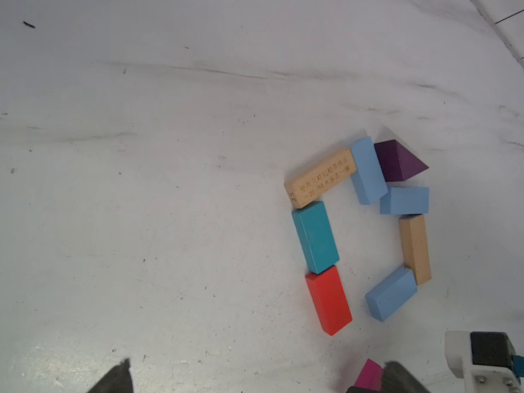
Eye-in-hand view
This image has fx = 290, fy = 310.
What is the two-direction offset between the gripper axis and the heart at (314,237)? 3.2 inches to the right, 3.5 inches down.
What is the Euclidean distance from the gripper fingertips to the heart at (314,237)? About 9.9 inches.
